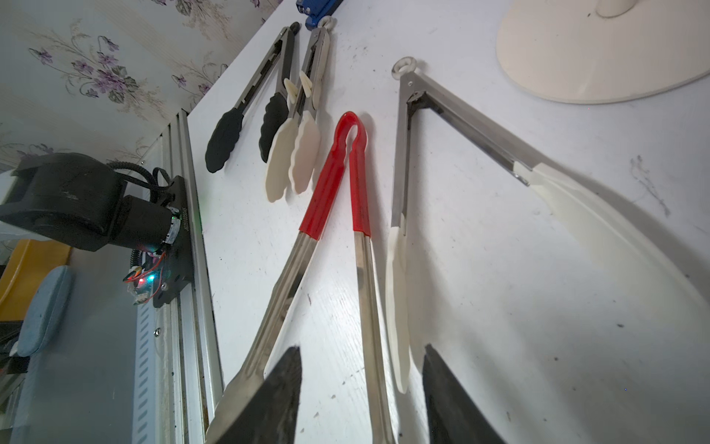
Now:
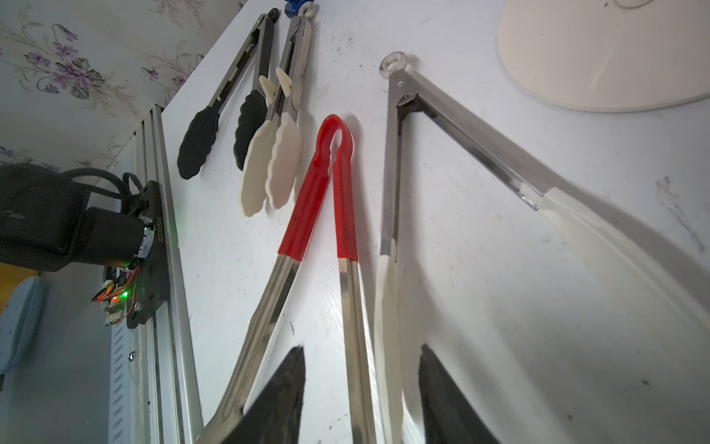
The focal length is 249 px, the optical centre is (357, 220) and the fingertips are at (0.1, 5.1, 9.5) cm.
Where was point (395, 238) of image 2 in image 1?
[404, 214]
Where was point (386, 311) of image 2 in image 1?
[396, 274]
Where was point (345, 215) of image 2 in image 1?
[360, 196]
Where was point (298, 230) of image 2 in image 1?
[316, 211]
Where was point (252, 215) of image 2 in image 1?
[274, 201]
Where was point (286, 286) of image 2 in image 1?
[305, 260]
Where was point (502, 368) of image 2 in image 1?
[502, 338]
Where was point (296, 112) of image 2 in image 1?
[315, 111]
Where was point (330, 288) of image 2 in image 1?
[345, 262]
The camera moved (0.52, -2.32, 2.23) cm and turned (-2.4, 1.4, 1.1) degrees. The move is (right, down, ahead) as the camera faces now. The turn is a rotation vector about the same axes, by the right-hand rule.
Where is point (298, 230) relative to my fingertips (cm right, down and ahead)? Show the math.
Same point in image 1: (316, 211)
Lens distortion: small, but non-square pixels can throw off triangulation
Depth ≈ 19.4 cm
Right of the camera = (x - centre x) · depth / focal length = (298 - 357) · 19.4 / 249 = -4.6 cm
Down from the camera = (y - centre y) · depth / focal length = (230 - 220) · 19.4 / 249 = 0.8 cm
From the fingertips = (right, down, depth) - fingertips = (-4.6, 0.8, 19.4) - (0.1, 5.1, 9.5) = (-4.7, -4.3, 9.9) cm
Would closing now pinch that exact spot? no
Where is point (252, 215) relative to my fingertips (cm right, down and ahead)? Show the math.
Same point in image 1: (274, 201)
Lens distortion: small
Corrected for the turn = (274, 201) rotated by (2.4, -1.4, -1.1) degrees = (266, 192)
Disparity in y = 192 - 215 = -23 px
Pixels from centre = 192 - 220 = -28 px
Depth = (focal length · move down - pixels from centre · move ahead) / disparity = (249 · (-2.32) - (-28) · 2.23) / (-23) = (-577.68 - (-62.44)) / (-23) = -515.24 / (-23) = 22.4 cm
Right of the camera = (x - centre x) · depth / focal length = (252 - 357) · 22.4 / 249 = -9.4 cm
Down from the camera = (y - centre y) · depth / focal length = (215 - 220) · 22.4 / 249 = -0.4 cm
From the fingertips = (right, down, depth) - fingertips = (-9.4, -0.4, 22.4) - (0.1, 5.1, 9.5) = (-9.5, -5.5, 12.9) cm
Would closing now pinch that exact spot? no
